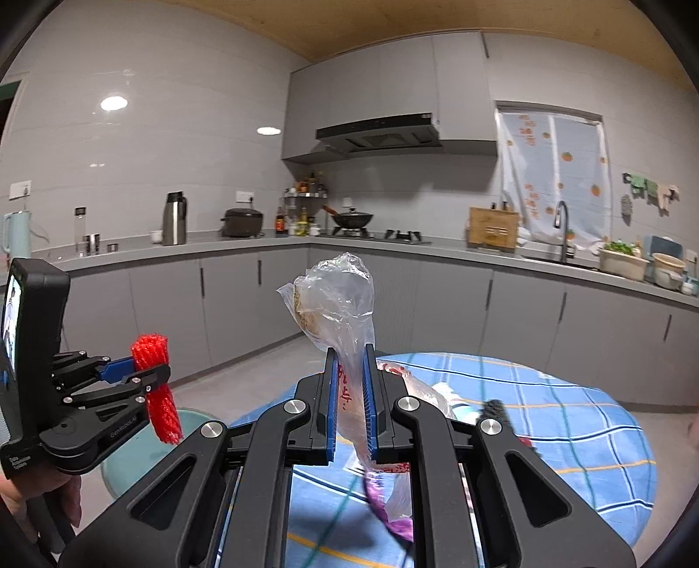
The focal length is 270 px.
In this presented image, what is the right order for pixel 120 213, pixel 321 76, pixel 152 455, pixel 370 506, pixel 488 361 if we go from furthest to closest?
pixel 321 76, pixel 120 213, pixel 488 361, pixel 152 455, pixel 370 506

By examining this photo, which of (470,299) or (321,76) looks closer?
(470,299)

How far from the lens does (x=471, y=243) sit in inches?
68.21

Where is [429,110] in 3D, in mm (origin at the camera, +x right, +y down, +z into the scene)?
(562, -1176, 1471)

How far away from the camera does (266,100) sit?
190.3 cm

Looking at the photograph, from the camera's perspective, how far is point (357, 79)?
168.8 cm

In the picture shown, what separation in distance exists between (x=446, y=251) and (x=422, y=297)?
302 mm

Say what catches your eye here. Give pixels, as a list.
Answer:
- table [568,420]
- clear plastic bag [337,302]

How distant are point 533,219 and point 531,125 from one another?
0.788 meters

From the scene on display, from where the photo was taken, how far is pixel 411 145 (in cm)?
187.4

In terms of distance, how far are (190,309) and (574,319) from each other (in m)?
2.008

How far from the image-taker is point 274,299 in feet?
5.669

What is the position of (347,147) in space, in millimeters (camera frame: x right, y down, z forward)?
(11, -1156, 2037)

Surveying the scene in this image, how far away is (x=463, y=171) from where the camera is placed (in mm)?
1749

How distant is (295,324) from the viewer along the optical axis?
6.390 feet

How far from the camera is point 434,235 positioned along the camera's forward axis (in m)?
1.951

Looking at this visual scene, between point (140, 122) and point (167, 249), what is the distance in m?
1.023

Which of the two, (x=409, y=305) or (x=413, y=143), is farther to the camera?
(x=413, y=143)
